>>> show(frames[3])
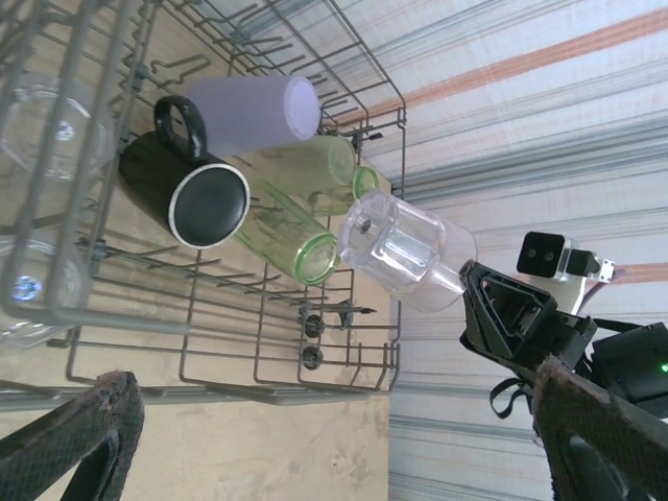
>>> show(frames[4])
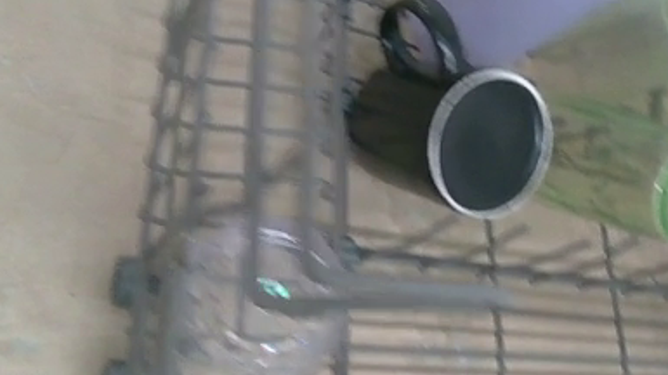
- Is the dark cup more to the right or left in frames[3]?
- left
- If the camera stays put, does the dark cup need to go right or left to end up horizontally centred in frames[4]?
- left
